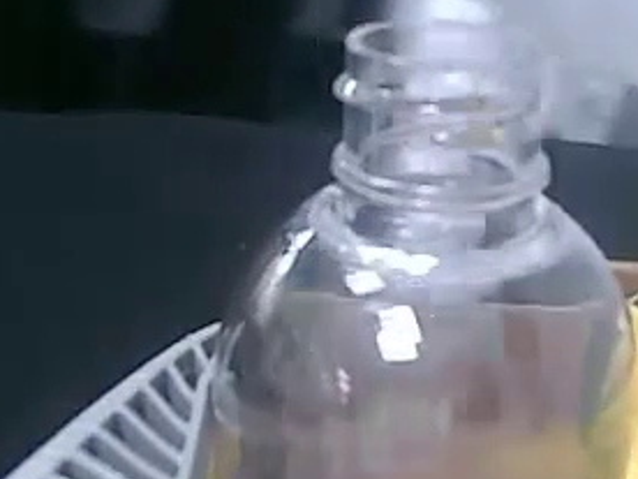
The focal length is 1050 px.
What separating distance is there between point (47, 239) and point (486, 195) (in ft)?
1.058

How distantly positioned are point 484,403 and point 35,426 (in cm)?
24.8

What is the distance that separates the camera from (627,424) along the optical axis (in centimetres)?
10.2

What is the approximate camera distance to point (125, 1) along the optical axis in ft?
3.014

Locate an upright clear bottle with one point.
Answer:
[419, 387]

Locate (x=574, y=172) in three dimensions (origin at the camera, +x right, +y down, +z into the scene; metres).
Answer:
(0.125, -0.033, 0.507)

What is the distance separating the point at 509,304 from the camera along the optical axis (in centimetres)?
9.7

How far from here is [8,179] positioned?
0.431 m

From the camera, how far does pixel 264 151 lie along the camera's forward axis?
480mm

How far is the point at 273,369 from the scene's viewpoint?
10.2cm

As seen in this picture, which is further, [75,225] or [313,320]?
[75,225]

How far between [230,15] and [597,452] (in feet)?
5.987

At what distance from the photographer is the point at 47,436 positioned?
31.7 cm

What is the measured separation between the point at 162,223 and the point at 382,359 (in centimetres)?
33.0

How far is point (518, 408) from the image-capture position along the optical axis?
0.311 feet

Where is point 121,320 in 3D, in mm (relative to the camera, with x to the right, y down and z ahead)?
(-66, 27, 365)
